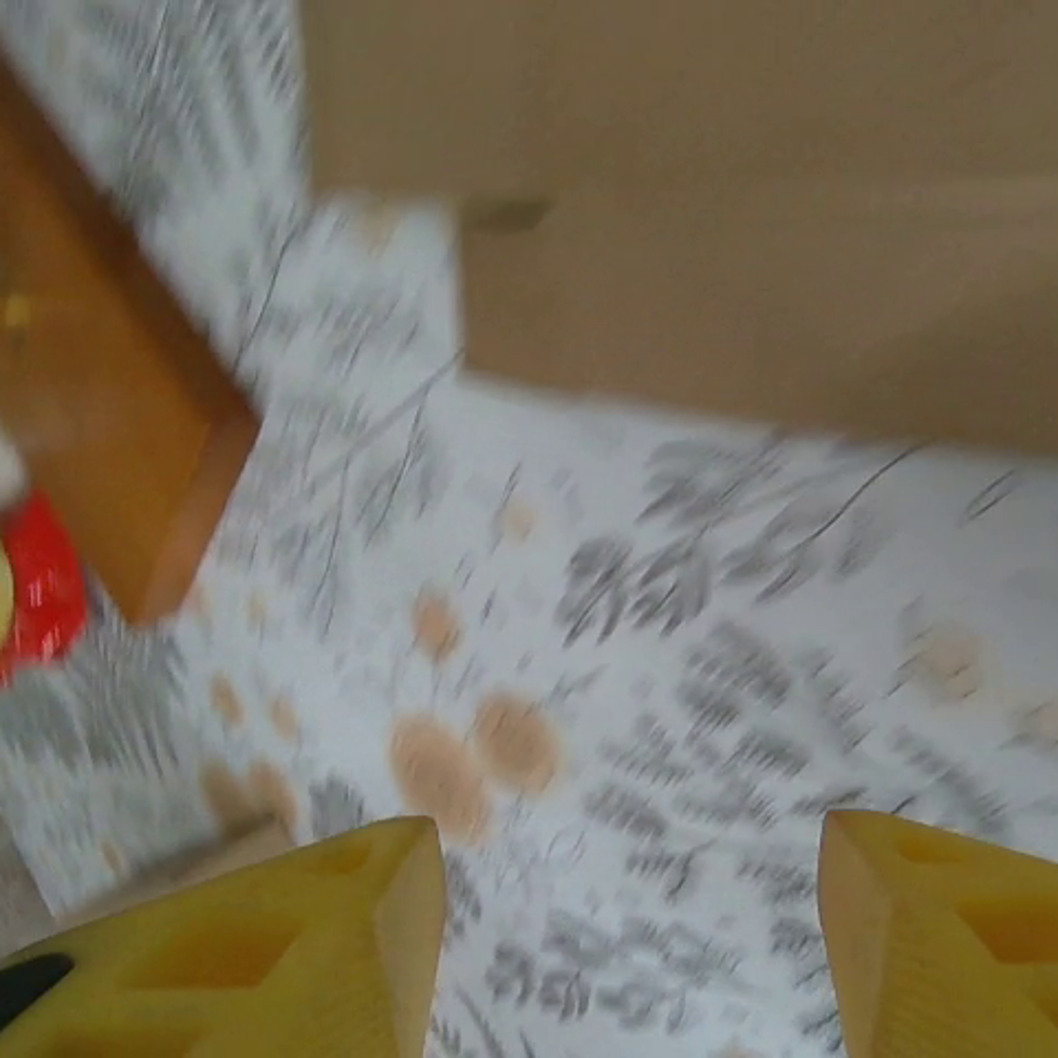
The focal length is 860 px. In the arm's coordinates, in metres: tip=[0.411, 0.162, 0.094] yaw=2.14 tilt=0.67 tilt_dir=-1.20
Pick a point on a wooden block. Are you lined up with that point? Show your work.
Wooden block: at (126, 419)
Spot straight below the gripper: (899, 615)
Offset right in the picture: about -0.235 m
Offset up in the picture: about 0.015 m
Picture right, in the arm's axes = (cos(yaw), sin(yaw)) = (cos(2.14), sin(2.14)) = (-0.539, 0.842)
Picture up, in the arm's axes = (-sin(yaw), cos(yaw)) = (-0.842, -0.539)
Move = offset right * picture right + offset up * picture up = -0.235 * (-0.539, 0.842) + 0.015 * (-0.842, -0.539) = (0.114, -0.206) m
New position = tip + move = (0.411, 0.162) + (0.114, -0.206) = (0.525, -0.044) m
Length of the move = sqrt(0.114^2 + (-0.206)^2) = 0.235 m
Lined up (within 0.02 m)? 0.235 >= 0.02, so no
